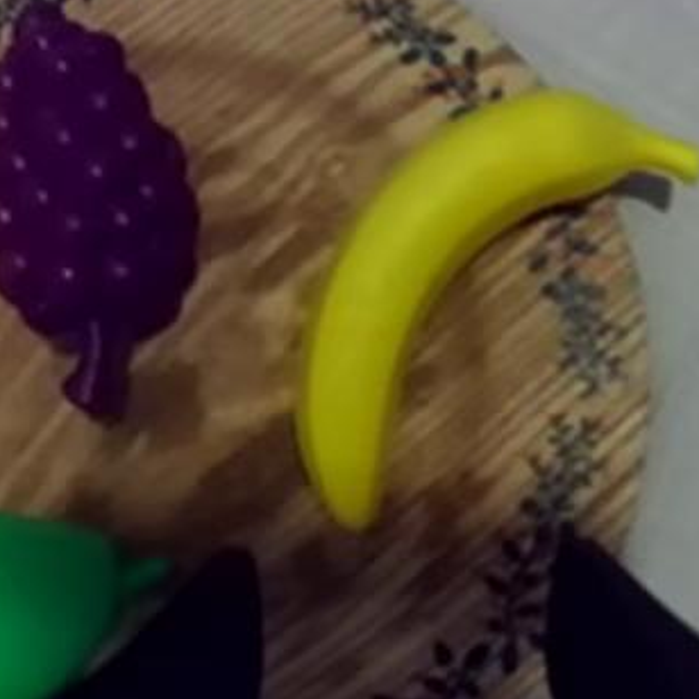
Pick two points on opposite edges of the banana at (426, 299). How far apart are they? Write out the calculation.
Actual size ≈ 13.8 cm
Endpoints: (298, 435), (607, 109)
Size in the image = √((607 − 298)² + (435 − 109)²) = 449 px
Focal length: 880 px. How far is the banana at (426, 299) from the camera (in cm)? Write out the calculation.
Depth = focal length × actual size / size in the image = 880 × 13.8 / 449 = 27.0 cm
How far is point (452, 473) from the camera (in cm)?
27.2
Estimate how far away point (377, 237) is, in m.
0.252
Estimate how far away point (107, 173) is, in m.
0.255
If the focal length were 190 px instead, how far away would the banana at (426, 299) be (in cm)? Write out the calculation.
Depth = focal length × actual size / size in the image = 190 × 13.8 / 449 = 5.8 cm
